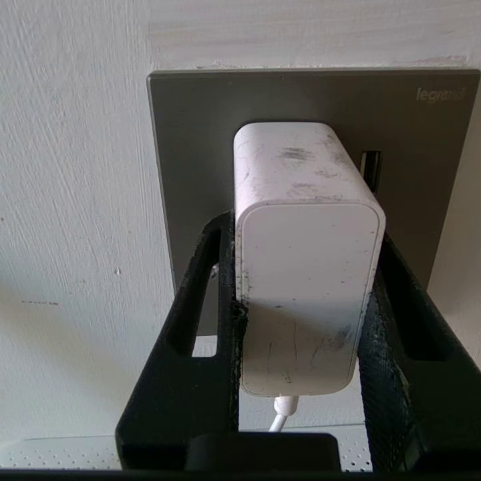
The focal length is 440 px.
Trading the positions of the white adapter and the dark grey wall socket, which of them, the white adapter or the dark grey wall socket, moves to the right? Answer in JSON.

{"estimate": "the white adapter"}

Reading across the image the way English is read, which one comes earlier, the white adapter or the dark grey wall socket? Answer in JSON.

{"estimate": "the white adapter"}

If the image is covered over from the bottom upward, is the dark grey wall socket hidden before the white adapter? Answer in JSON.

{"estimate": "no"}

